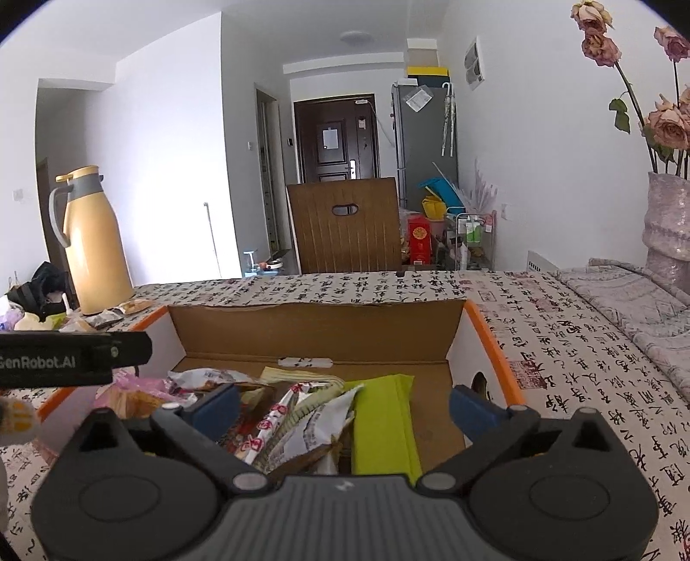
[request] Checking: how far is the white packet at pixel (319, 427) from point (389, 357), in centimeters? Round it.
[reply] 16
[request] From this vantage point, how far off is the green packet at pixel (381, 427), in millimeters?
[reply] 182
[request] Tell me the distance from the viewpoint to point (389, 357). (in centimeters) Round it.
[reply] 32
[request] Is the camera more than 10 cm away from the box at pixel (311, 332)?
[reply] Yes
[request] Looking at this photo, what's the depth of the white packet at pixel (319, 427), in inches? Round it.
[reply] 7
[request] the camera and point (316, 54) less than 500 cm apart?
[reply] Yes
